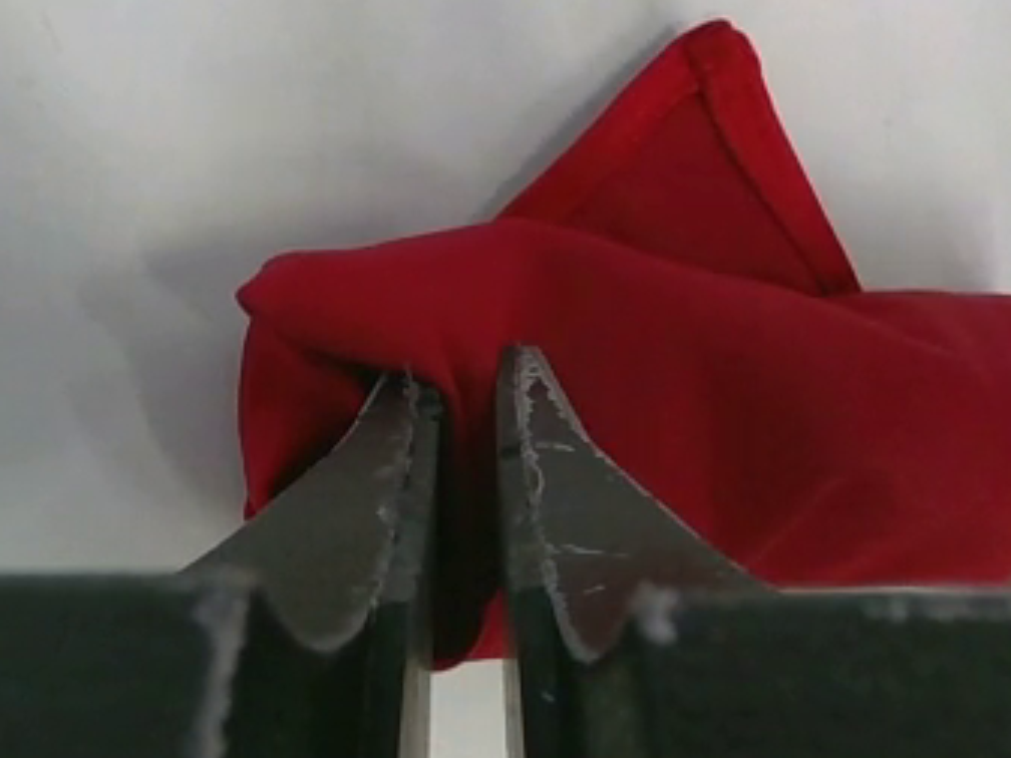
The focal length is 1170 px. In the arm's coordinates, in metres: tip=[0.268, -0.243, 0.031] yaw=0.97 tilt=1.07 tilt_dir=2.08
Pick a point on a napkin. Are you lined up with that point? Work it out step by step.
Napkin: at (804, 407)
Going straight down, the gripper lands at: (366, 362)
Offset right in the image ≈ 0.066 m
Offset up in the image ≈ -0.010 m
Image right, in the arm's axes = (cos(yaw), sin(yaw)) = (cos(0.97), sin(0.97)) = (0.565, 0.825)
Image up, in the arm's axes = (-sin(yaw), cos(yaw)) = (-0.825, 0.565)
Move = offset right * image right + offset up * image up = 0.066 * (0.565, 0.825) + (-0.010) * (-0.825, 0.565) = (0.046, 0.049) m
Target = tip + move = (0.268, -0.243) + (0.046, 0.049) = (0.314, -0.194) m
Length of the move = sqrt(0.046^2 + 0.049^2) = 0.067 m
Lined up (within 0.02 m)? 0.067 >= 0.02, so no
